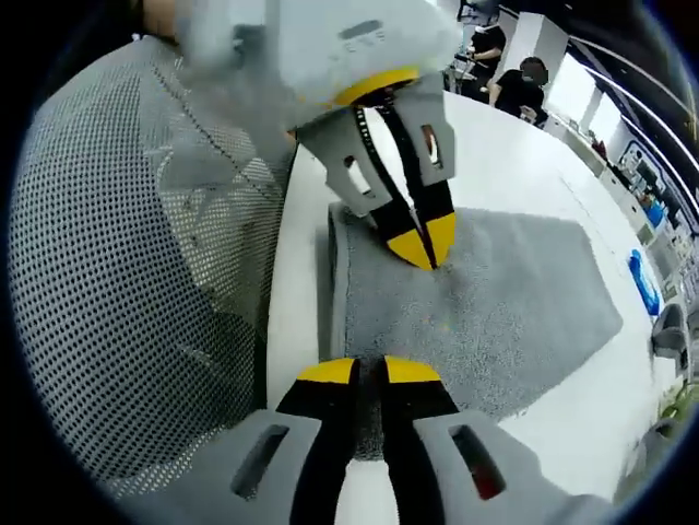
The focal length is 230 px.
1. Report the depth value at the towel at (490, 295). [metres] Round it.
0.16 metres
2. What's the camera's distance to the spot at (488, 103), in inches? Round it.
63 inches
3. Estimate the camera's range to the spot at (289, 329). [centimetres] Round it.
14 centimetres
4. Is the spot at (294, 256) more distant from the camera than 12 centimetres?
yes
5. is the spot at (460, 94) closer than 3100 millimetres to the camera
yes
